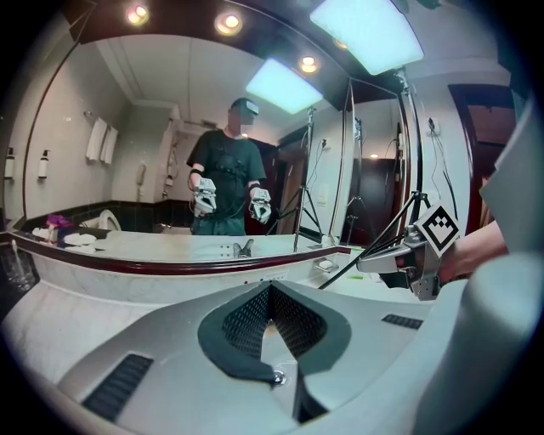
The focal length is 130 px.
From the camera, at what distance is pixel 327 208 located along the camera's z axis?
0.982m

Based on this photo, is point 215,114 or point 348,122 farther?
point 215,114

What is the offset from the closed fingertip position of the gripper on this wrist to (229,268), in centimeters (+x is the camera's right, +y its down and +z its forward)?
(-11.5, 8.8, 20.8)

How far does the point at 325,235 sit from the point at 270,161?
1419mm

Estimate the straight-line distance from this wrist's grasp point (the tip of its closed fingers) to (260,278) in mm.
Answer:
309

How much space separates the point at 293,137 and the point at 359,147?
1116mm

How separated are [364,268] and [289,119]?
188.9cm

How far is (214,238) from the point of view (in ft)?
2.728

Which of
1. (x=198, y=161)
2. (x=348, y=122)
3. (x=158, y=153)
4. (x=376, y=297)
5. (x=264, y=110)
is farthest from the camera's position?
(x=264, y=110)

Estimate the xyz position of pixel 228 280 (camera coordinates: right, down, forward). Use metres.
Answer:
(-0.118, 0.183, 0.327)

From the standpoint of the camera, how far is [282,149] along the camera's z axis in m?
1.794

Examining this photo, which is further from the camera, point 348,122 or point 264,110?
point 264,110

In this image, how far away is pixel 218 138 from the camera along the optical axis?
751mm

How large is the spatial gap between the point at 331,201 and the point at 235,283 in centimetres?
90.7

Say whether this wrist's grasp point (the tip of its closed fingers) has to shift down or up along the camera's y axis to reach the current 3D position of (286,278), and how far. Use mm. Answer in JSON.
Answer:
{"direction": "down", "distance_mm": 177}

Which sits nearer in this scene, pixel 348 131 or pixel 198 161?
pixel 198 161

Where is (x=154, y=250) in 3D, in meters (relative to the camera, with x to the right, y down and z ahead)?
(-0.587, 0.176, 0.506)

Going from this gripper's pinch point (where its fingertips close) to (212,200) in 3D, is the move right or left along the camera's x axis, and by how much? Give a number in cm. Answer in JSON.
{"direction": "left", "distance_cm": 26.2}

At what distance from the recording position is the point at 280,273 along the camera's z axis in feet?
1.378

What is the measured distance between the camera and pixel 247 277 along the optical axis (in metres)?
0.356

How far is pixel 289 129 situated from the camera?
64.12 inches

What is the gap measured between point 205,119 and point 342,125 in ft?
6.037

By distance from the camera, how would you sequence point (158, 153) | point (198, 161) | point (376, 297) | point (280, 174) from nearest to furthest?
point (376, 297), point (198, 161), point (158, 153), point (280, 174)

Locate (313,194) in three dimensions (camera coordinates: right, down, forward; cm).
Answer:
(38.0, -19.1, 109.4)

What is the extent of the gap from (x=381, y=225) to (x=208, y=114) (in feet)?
7.652

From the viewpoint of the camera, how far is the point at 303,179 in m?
0.817

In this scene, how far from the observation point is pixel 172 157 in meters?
1.587
